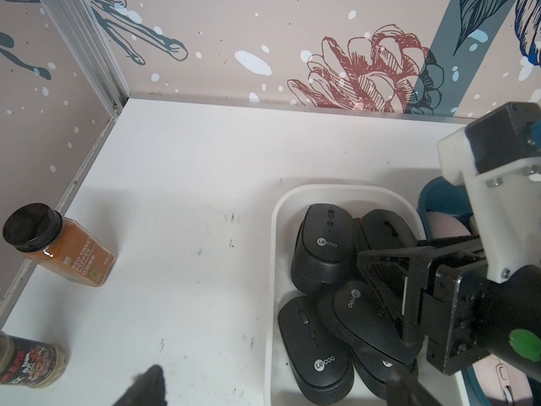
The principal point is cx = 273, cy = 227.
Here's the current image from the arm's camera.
Operator: Estimate where the black mouse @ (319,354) is relative to the camera in 3D, returning x, y, z in millimetres with axes x right, y down, z forward.
Robot: [44, 116, 256]
Operator: How far is the black mice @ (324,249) from the closed-fingertip point along each camera axis (x right, y down, z forward)? Report x, y, z in millimetres, measured from the fingertips.
Robot: [52, -28, 177]
